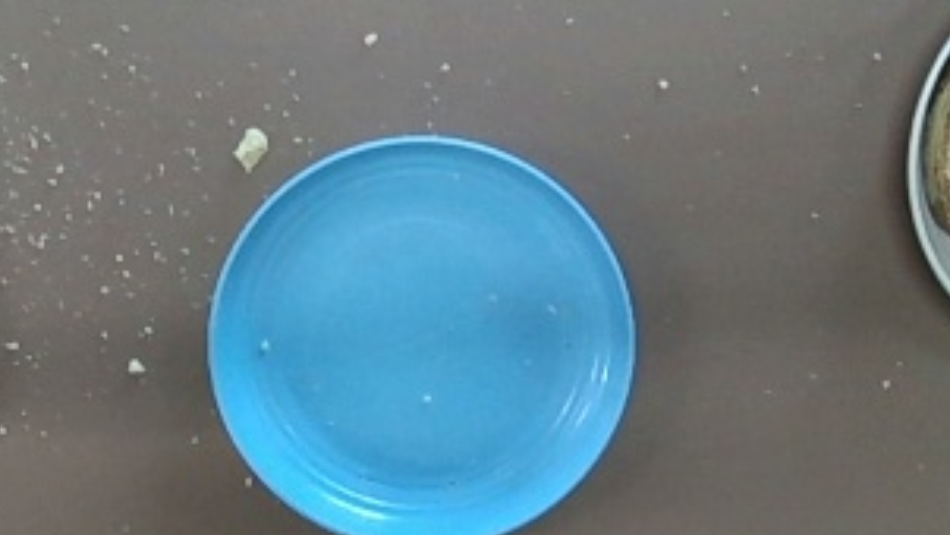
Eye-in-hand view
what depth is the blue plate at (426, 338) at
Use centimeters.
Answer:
58.7 cm
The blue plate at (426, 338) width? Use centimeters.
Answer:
19.9 cm
